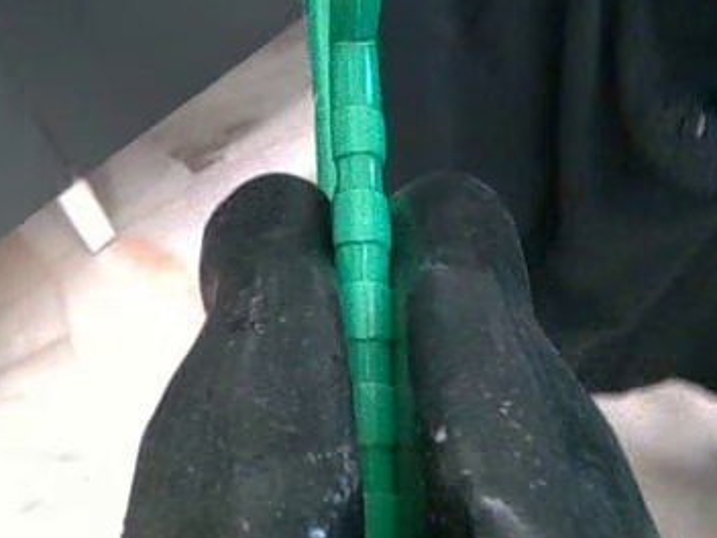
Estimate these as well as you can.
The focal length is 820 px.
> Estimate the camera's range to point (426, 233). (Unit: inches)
3.3 in.
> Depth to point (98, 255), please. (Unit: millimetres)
1000 mm.
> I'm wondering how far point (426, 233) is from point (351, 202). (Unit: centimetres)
0.9 cm.
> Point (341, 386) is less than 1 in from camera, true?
No.
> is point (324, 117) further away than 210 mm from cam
No.
